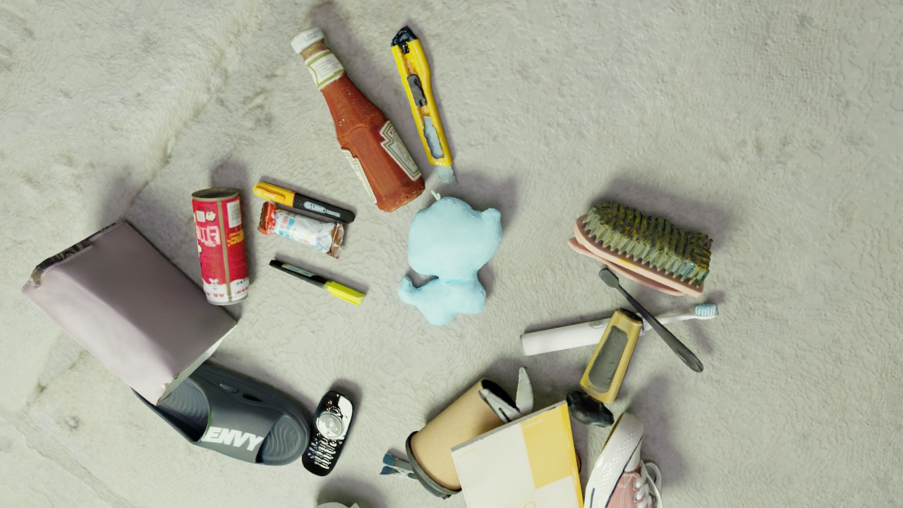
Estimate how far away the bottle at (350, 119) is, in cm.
69.2
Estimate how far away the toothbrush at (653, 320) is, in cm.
70.5
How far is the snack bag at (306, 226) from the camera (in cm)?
76.3
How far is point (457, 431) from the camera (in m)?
0.744
